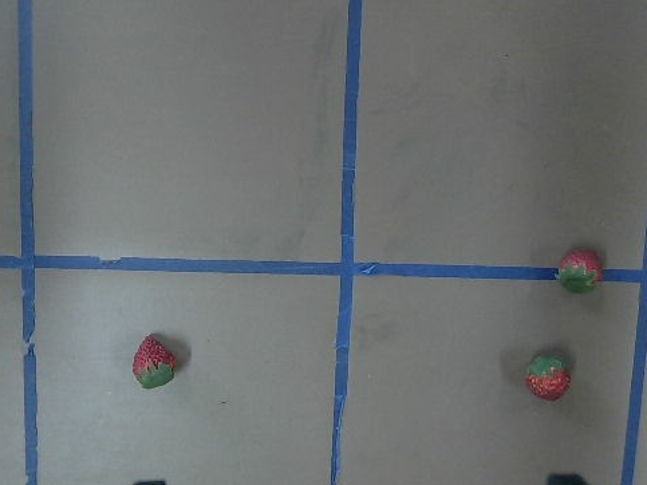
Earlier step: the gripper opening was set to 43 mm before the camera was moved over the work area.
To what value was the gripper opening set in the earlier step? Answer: The gripper opening was set to 43 mm.
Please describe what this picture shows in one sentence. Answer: The picture shows three red strawberries with green tops on a plain grey surface divided into sections by strips of blue tape.
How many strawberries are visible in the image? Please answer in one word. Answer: Three
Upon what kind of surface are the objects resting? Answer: They are resting on a flat, grey surface marked with lines of blue tape.
Along the viewing direction, how far away is the strawberries at (153, 362)? A rough figure will do. Answer: 45 cm.
What's the camera's distance to the surface at (63, 82)? A rough figure will do. Answer: 46 cm.
